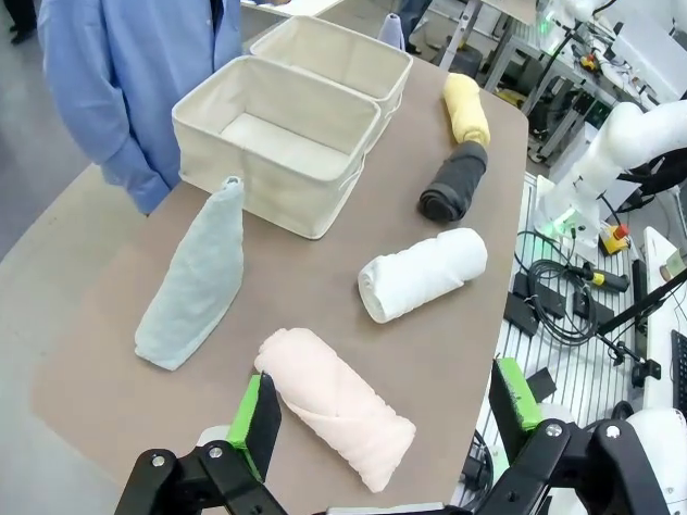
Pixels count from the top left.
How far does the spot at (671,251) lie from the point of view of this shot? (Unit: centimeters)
99.6 cm.
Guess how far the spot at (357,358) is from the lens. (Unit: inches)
Somewhere near 21.4 in.
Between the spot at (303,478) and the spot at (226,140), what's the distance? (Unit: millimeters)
462 mm
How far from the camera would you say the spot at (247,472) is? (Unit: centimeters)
I'd estimate 8.6 cm.
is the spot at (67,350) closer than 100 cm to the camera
yes
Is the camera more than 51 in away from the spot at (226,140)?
no
